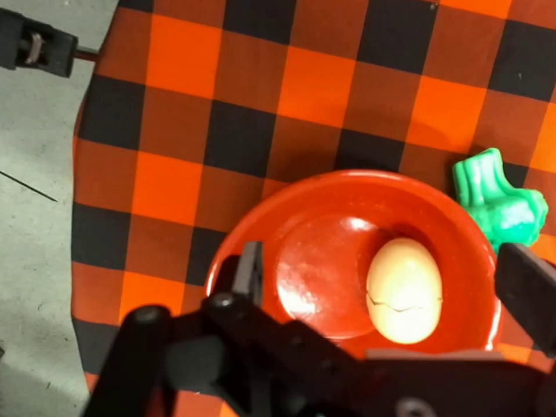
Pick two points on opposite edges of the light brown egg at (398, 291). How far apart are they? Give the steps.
True span ≈ 4.3 cm
Edge pixels: (366, 291), (441, 291)
Apparent span = 441 - 366 = 75 px
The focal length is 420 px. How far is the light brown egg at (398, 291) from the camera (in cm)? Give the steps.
Distance from the camera = focal length × true span / apparent span = 420 × 4.3 / 75 = 24.1 cm
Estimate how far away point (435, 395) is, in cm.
8.2
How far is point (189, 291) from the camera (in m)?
0.290
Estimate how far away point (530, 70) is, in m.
0.257
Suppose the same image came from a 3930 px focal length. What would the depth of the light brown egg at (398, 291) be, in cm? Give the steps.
Distance from the camera = focal length × true span / apparent span = 3930 × 4.3 / 75 = 225.3 cm
